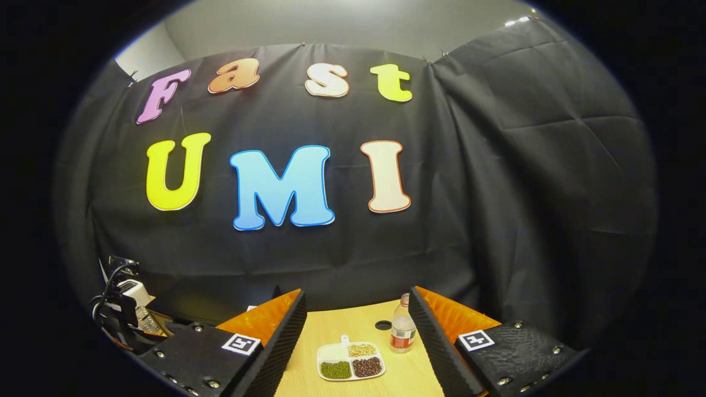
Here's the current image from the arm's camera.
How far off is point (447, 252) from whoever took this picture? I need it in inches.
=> Roughly 28.5 inches.
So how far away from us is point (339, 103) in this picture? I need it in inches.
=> Depth: 26.8 inches.
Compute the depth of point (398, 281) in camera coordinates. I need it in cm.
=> Roughly 67.2 centimeters.
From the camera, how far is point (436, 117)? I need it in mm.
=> Approximately 786 millimeters.
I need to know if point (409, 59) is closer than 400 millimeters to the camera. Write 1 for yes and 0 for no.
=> 0
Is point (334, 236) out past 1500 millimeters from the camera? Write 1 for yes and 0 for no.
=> 0
